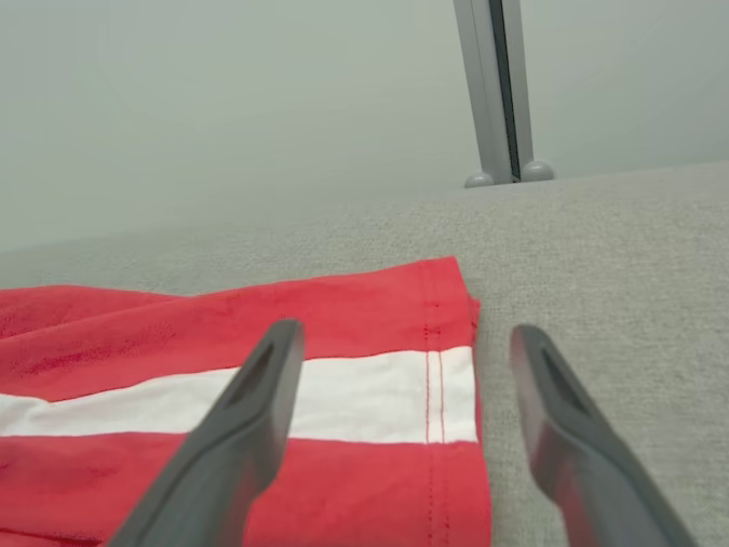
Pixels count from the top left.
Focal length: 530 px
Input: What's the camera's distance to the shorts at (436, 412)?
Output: 0.174 m
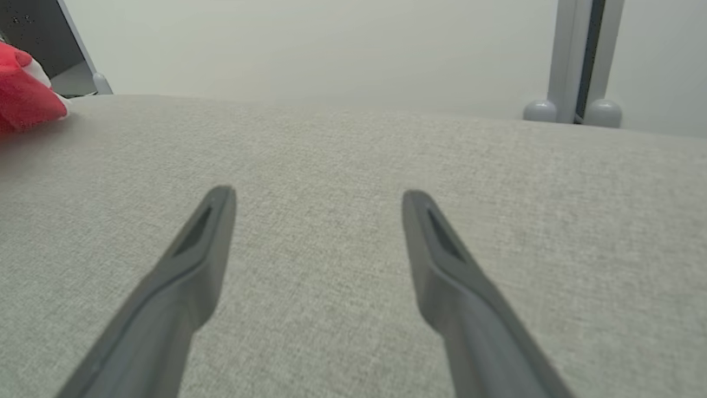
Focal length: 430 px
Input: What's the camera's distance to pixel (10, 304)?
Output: 0.196 m
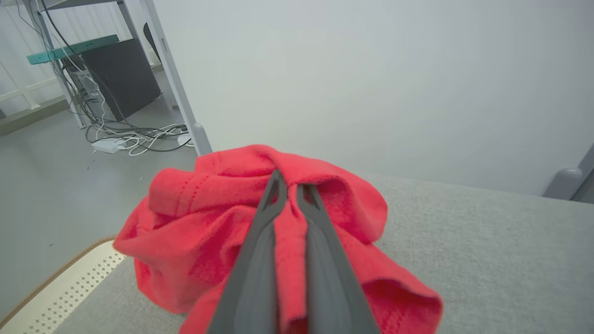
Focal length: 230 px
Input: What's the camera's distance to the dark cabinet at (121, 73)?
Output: 1.398 m
